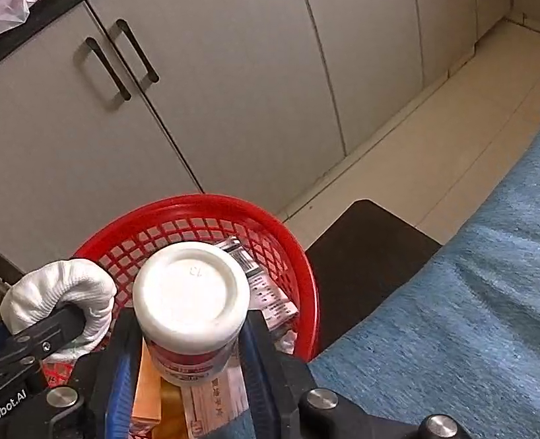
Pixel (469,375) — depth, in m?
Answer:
0.115
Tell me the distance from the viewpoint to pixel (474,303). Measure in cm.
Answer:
12.9
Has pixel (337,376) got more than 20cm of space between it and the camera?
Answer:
nope
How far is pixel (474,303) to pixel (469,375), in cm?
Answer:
2.6
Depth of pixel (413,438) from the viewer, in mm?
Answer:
78
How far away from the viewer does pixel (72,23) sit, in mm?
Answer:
499
